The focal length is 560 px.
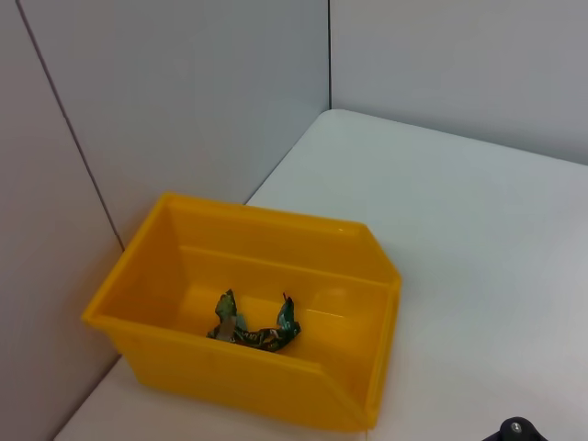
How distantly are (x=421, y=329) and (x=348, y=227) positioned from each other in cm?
13.9

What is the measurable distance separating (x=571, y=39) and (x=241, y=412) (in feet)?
1.674

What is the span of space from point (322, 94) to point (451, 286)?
1.115 ft

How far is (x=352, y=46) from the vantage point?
71.6 centimetres

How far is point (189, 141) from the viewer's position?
528 mm

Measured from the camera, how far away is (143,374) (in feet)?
1.577

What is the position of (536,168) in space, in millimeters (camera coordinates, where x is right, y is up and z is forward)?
(293, 64, 666)

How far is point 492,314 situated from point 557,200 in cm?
18.1

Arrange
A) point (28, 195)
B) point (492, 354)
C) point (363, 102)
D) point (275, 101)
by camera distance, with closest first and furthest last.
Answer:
point (28, 195) → point (492, 354) → point (275, 101) → point (363, 102)

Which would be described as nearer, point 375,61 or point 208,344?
point 208,344

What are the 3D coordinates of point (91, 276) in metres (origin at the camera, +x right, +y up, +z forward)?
(-0.162, -0.044, 0.464)

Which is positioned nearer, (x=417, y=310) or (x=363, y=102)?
(x=417, y=310)

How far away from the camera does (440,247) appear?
595 mm

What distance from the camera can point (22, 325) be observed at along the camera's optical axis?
1.358 feet

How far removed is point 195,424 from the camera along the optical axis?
47.9 cm

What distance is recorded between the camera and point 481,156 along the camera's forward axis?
69.0 cm

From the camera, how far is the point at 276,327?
53.4 centimetres

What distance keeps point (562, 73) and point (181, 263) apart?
18.37 inches

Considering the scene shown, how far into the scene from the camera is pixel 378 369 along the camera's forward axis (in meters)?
0.436

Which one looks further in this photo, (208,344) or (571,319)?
(571,319)

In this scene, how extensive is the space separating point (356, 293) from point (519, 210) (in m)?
0.239

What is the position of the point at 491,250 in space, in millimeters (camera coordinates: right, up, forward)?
(212, -29, 587)

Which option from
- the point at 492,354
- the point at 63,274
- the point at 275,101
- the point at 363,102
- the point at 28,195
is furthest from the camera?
the point at 363,102
